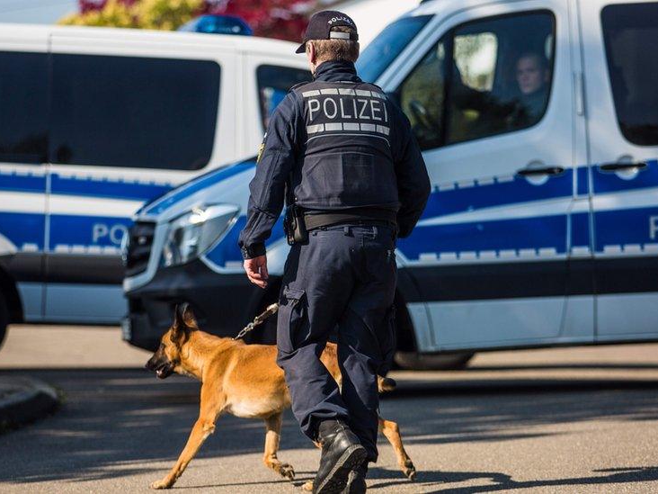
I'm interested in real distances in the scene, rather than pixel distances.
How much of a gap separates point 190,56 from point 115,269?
190 cm

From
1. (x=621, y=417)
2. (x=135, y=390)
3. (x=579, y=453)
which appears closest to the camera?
(x=579, y=453)

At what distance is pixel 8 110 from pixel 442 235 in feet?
17.9

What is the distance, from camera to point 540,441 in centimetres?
1341

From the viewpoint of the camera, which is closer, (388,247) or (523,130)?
(388,247)

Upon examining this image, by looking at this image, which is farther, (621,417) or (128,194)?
(128,194)

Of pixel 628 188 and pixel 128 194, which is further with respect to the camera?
pixel 128 194

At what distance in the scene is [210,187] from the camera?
1667cm

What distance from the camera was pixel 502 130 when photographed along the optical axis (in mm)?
16661

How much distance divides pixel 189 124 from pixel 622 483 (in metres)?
10.8

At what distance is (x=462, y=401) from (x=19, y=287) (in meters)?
4.34

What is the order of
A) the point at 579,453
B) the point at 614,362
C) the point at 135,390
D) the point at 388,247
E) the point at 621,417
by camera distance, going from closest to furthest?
1. the point at 388,247
2. the point at 579,453
3. the point at 621,417
4. the point at 135,390
5. the point at 614,362

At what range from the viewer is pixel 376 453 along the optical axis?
31.9ft

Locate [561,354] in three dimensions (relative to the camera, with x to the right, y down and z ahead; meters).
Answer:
(2.65, 1.23, 29.78)

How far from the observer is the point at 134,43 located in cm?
2113

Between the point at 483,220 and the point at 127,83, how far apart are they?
5.44 metres

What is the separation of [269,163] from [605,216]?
7.23 m

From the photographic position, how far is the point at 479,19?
55.6 feet

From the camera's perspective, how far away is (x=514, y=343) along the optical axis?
16.6 metres

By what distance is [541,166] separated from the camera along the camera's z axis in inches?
652

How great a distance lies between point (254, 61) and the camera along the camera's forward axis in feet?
68.7

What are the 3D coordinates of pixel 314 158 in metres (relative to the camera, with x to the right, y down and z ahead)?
(-0.06, -0.33, 9.76)

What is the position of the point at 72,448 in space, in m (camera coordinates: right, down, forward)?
(-1.34, 1.05, 13.60)
